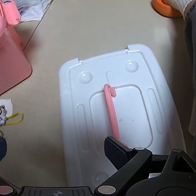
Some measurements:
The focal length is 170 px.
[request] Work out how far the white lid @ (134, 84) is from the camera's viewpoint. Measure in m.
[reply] 0.304 m
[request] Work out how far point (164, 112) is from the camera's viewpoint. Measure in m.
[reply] 0.275 m
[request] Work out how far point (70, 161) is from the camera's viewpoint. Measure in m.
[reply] 0.269 m
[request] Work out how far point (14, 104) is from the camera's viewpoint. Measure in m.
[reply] 0.342 m
